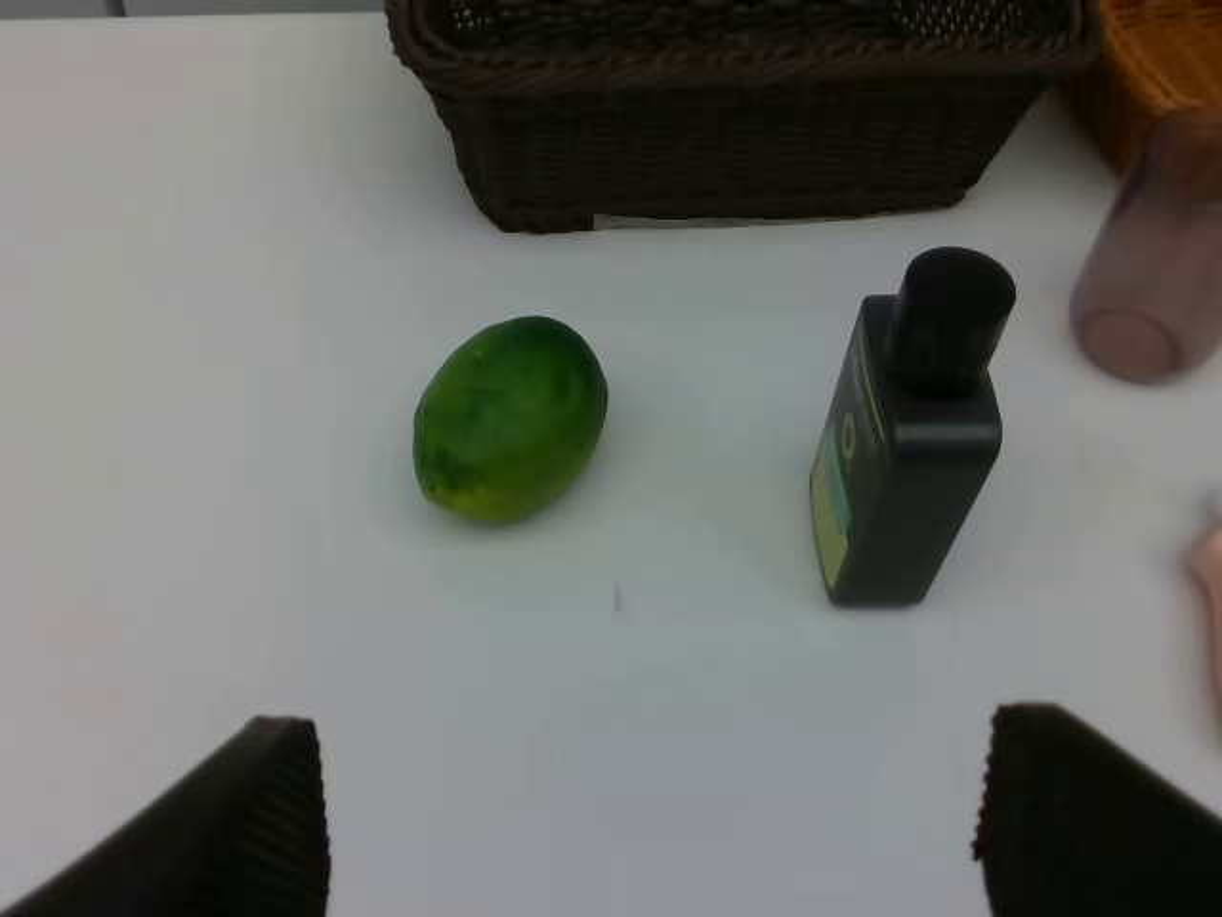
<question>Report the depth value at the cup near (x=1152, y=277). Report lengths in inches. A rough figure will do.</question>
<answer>Approximately 18 inches</answer>
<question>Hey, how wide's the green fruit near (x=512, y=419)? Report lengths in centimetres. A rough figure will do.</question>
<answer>Approximately 6 centimetres</answer>
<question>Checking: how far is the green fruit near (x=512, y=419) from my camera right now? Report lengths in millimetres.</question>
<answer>Approximately 392 millimetres</answer>
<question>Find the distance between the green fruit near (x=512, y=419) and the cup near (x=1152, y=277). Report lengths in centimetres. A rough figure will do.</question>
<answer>Approximately 26 centimetres</answer>
